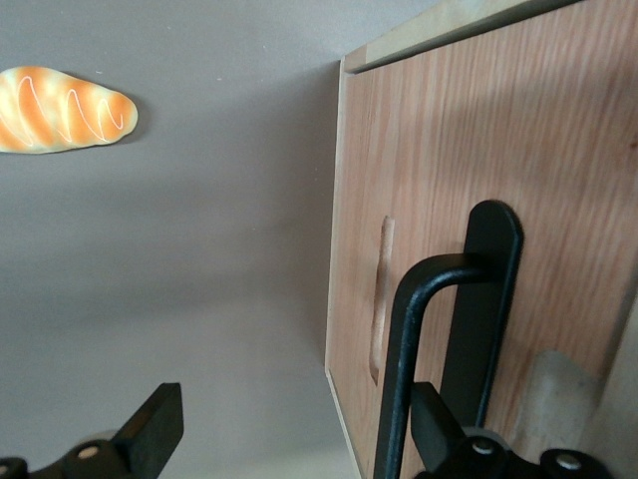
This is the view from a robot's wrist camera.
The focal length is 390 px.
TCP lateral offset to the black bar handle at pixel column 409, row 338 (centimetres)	right 4
